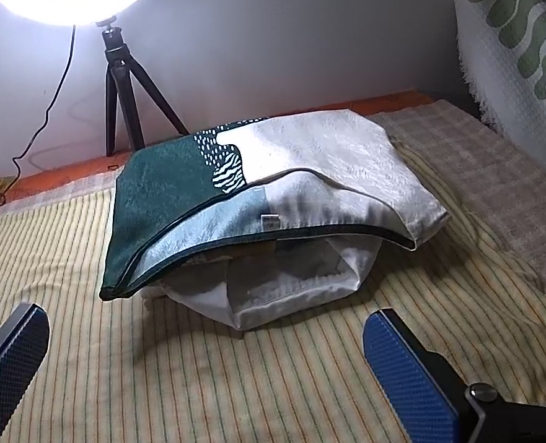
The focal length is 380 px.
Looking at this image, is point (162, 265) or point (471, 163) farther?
point (471, 163)

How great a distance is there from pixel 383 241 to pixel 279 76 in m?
0.34

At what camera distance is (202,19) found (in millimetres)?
471

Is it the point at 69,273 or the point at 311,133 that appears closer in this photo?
the point at 69,273

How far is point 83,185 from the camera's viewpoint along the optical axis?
0.46 metres

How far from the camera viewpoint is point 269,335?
26.7 cm

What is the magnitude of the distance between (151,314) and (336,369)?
149 mm

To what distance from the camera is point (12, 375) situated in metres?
0.07

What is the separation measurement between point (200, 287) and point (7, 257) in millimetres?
259

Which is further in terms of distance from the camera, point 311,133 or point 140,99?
point 140,99

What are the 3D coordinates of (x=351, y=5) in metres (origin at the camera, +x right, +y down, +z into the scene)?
(0.134, -0.325, 0.511)

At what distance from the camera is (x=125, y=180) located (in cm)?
33.2

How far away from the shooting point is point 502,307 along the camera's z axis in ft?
0.83

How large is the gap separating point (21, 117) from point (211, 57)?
0.990ft

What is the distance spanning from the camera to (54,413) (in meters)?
0.21

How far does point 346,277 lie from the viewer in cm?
28.1

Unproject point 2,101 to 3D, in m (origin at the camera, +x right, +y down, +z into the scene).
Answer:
(-0.392, -0.179, 0.440)
